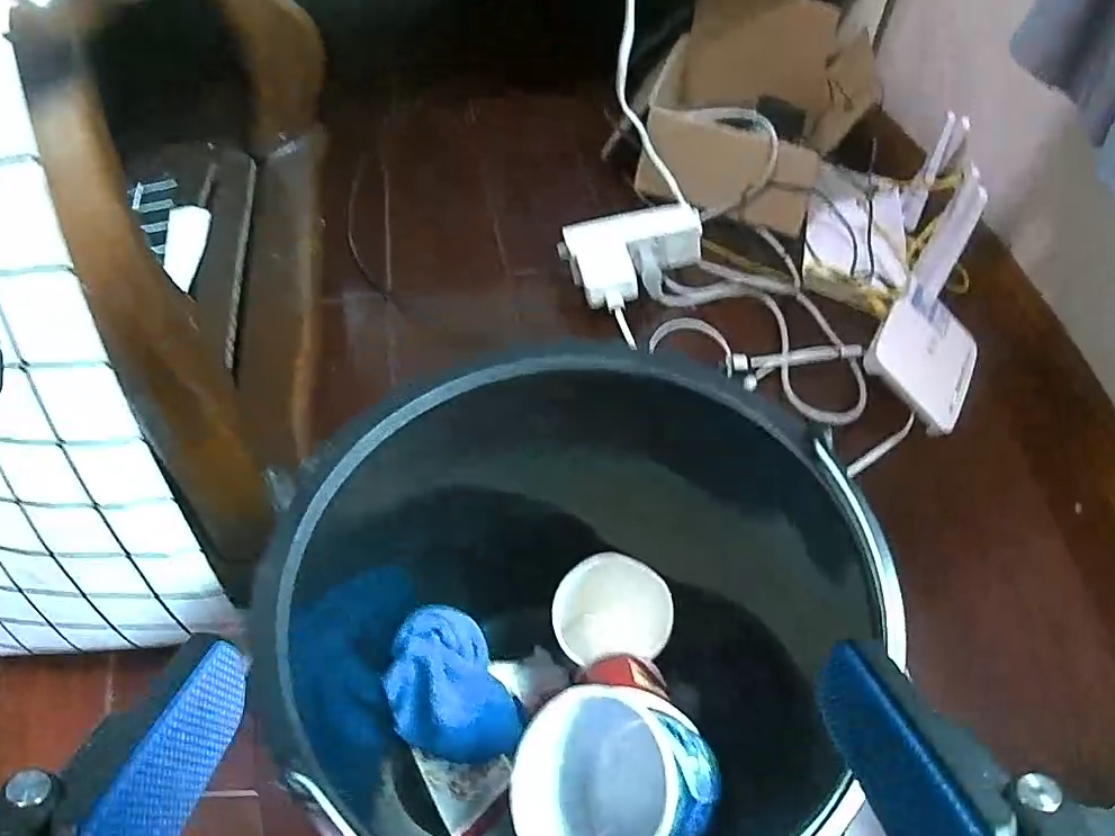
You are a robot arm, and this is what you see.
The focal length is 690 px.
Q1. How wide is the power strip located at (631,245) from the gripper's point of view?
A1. approximately 3.2 inches

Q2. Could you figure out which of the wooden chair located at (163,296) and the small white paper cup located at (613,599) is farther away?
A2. the small white paper cup

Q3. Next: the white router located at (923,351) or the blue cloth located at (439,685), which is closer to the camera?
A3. the blue cloth

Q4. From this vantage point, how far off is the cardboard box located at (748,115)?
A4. approximately 25.8 inches

